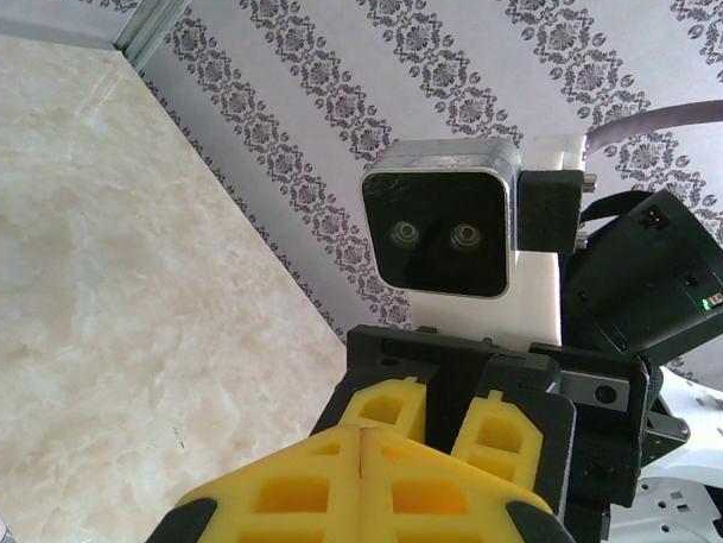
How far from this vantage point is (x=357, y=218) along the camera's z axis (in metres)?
0.723

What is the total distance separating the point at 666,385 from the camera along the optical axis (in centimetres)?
29.0

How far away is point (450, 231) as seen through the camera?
135 millimetres

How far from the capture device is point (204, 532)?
0.182 feet

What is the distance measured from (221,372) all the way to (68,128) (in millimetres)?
329

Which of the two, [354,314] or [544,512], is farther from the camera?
[354,314]

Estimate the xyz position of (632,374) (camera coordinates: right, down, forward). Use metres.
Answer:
(0.082, 0.031, 0.141)

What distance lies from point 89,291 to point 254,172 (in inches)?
14.75

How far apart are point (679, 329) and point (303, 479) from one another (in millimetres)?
184

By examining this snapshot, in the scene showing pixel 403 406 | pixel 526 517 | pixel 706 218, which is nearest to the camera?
pixel 526 517

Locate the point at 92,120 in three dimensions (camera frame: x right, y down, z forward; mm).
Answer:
(-328, -184, 564)

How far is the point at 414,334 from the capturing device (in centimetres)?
16.0

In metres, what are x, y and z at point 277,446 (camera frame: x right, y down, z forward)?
(-0.092, 0.191, 0.506)

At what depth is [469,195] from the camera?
0.416 feet

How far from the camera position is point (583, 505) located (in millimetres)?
144

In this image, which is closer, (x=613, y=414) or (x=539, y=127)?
(x=613, y=414)

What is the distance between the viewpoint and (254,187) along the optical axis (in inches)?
30.01

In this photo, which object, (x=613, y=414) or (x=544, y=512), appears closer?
(x=544, y=512)

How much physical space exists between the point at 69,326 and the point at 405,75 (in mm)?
505

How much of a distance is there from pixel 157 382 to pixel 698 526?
0.473 meters

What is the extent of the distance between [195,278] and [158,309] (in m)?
0.075

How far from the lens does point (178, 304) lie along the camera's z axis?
1.673 feet

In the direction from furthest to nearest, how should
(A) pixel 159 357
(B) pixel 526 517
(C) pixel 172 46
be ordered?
(C) pixel 172 46
(A) pixel 159 357
(B) pixel 526 517
